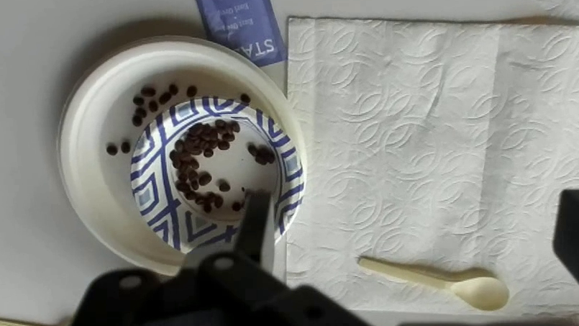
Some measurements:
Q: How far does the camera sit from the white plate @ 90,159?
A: Around 50.1 centimetres.
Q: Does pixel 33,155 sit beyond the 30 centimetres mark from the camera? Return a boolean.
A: True
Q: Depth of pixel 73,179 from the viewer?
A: Around 49.7 centimetres.
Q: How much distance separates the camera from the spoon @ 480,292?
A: Around 49.6 centimetres.
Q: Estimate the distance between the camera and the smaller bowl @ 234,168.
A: Around 49.4 centimetres.
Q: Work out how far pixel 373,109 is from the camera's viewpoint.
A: Around 46.3 centimetres.
